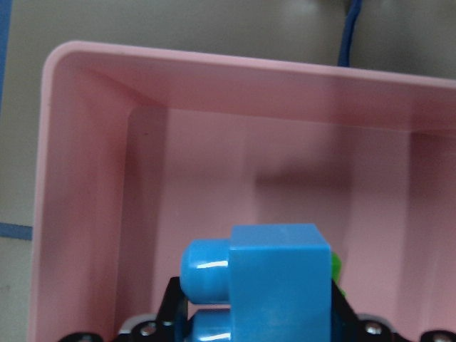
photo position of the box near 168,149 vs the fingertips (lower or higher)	higher
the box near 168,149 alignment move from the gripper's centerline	left 58 millimetres, up 65 millimetres
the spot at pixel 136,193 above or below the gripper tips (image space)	above
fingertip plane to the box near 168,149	90 millimetres
